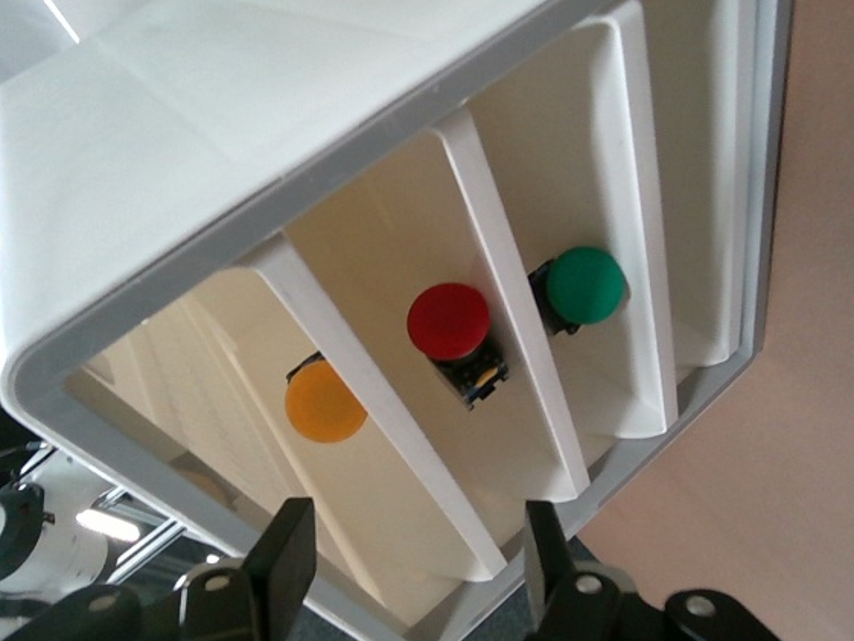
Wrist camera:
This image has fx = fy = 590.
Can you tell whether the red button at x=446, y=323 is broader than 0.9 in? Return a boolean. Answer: true
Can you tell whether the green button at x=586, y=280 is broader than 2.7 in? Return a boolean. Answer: false
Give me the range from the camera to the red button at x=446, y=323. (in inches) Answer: 10.8 in
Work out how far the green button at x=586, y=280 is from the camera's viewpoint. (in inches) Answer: 11.5 in
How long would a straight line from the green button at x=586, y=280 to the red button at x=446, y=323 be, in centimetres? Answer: 7.4 cm
